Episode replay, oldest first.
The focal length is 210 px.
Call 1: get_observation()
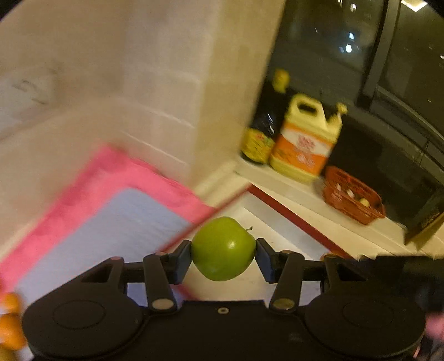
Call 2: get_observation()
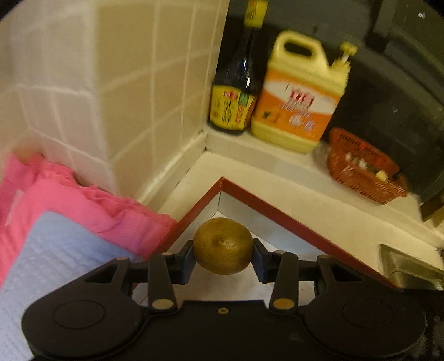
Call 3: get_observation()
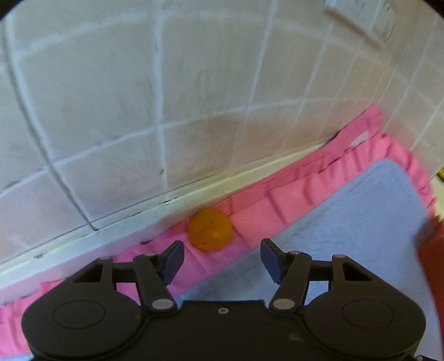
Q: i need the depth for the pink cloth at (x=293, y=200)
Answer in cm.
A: I'd estimate 23.9 cm.
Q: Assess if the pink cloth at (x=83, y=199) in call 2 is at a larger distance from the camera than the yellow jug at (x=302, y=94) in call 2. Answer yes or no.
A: no
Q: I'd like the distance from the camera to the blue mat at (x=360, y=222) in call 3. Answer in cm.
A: About 23.8 cm.
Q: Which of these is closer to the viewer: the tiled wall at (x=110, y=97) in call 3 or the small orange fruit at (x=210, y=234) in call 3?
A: It looks like the tiled wall is nearer.
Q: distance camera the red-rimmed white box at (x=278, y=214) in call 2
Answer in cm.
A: 21.0 cm or so.
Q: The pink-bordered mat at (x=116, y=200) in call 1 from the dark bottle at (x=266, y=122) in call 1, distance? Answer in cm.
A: About 40.7 cm, straight-line.
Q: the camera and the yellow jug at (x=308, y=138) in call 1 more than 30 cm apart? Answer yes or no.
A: yes
